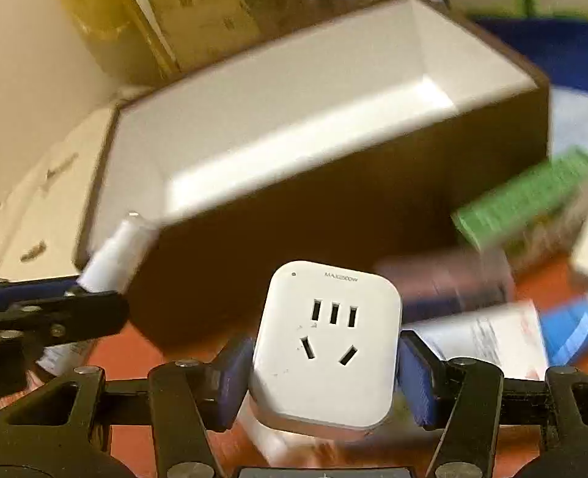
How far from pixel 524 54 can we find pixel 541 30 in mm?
37

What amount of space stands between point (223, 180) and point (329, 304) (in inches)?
14.93

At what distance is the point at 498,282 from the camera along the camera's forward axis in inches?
9.66

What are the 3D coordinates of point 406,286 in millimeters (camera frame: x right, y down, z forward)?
(67, 28, 264)

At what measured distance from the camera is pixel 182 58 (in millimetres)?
1377

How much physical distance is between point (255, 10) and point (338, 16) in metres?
0.798

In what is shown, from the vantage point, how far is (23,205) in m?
1.325

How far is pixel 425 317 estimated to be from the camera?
0.874 feet

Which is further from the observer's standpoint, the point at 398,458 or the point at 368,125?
the point at 368,125

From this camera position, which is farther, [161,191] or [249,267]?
[161,191]

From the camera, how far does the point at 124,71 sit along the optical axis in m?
1.583

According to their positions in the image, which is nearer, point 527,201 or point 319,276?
point 319,276

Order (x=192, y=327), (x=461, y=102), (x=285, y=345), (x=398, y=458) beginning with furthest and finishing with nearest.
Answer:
(x=461, y=102) → (x=192, y=327) → (x=398, y=458) → (x=285, y=345)

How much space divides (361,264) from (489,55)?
195mm

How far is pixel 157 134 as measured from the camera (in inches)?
19.23

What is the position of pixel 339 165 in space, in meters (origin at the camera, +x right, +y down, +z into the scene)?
(0.027, -0.043, 0.269)

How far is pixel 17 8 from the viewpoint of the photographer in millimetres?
1229

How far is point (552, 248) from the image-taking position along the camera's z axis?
29.3 cm

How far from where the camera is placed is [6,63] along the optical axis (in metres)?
1.280

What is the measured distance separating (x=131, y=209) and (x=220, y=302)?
136 mm

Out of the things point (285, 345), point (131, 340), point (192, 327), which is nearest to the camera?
point (285, 345)

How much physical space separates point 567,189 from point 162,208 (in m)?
0.394

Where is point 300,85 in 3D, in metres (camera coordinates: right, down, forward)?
(0.006, -0.168, 0.482)
